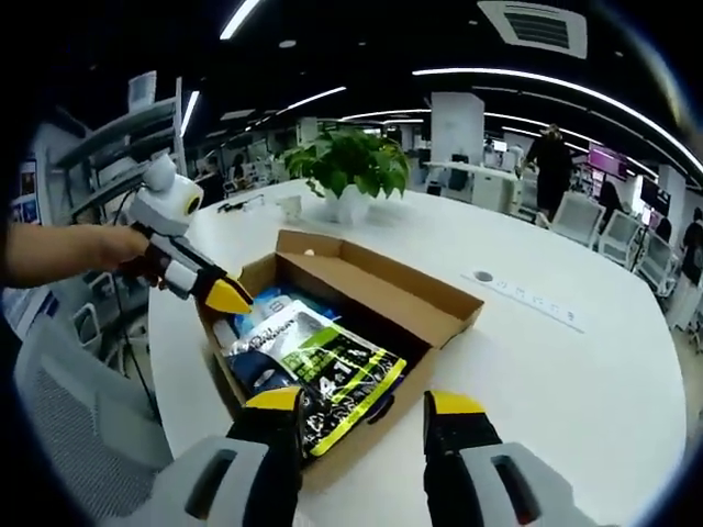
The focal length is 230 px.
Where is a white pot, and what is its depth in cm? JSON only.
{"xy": [347, 209], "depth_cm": 68.2}
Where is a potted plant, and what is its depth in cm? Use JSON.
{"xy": [357, 165], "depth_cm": 57.4}
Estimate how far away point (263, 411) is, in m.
0.078
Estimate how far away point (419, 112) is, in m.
4.696
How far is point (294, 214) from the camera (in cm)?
73.8
